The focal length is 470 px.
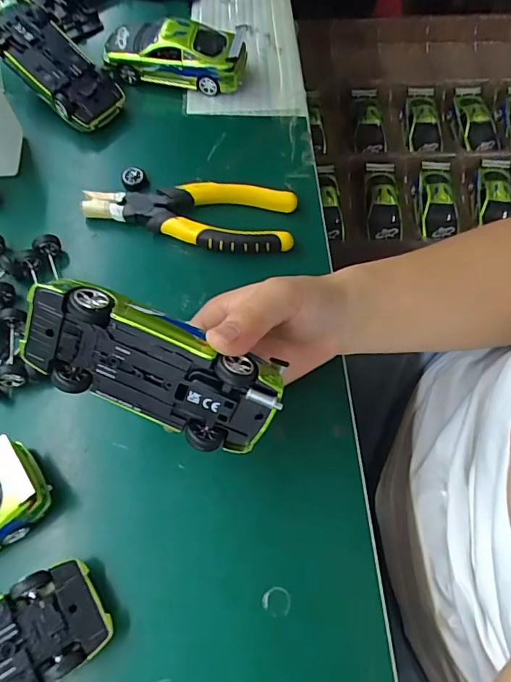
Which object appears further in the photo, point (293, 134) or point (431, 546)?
point (293, 134)

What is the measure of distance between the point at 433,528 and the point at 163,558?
200mm

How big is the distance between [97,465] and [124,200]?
7.89 inches

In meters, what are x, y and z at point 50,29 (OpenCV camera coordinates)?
(-0.174, -0.264, 0.399)

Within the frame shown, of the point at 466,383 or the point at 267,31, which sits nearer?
the point at 466,383

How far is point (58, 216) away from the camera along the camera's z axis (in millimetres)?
384

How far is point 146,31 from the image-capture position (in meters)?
0.429

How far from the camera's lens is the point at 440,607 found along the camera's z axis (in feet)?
1.079

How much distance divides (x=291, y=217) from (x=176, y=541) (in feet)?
0.823

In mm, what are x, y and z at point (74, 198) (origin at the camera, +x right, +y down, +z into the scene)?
(-149, -117, 388)

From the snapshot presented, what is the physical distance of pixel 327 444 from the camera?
30.7 cm

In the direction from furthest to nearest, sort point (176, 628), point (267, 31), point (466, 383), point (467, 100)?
point (467, 100) → point (267, 31) → point (466, 383) → point (176, 628)

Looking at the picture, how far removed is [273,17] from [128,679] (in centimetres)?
55.3

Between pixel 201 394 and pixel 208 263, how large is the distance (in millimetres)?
157

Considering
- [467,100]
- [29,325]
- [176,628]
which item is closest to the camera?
[29,325]

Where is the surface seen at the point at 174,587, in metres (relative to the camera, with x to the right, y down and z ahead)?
(-0.048, 0.146, 0.278)

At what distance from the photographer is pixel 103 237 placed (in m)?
0.373

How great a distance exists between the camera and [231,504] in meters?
0.296

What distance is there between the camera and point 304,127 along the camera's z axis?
1.358ft

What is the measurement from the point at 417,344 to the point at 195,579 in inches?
8.51

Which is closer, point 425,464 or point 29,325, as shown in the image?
point 29,325

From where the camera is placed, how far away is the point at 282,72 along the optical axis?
1.399ft

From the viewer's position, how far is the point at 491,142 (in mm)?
678
